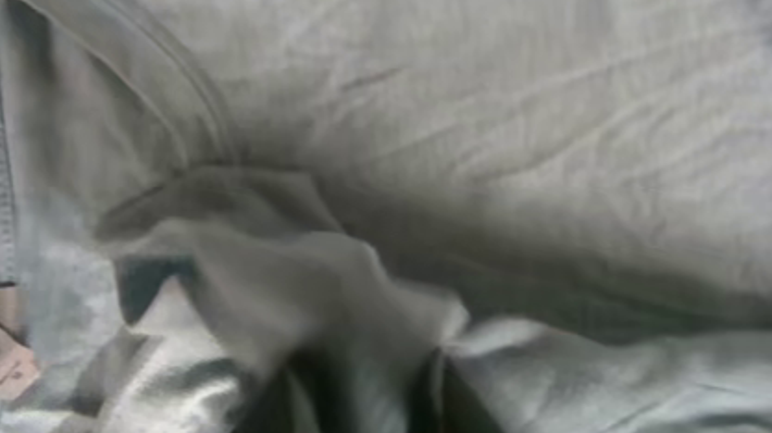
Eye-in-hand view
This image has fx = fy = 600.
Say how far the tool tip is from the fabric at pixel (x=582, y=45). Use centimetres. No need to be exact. The fingertips are 17 cm from the fabric at pixel (x=582, y=45).
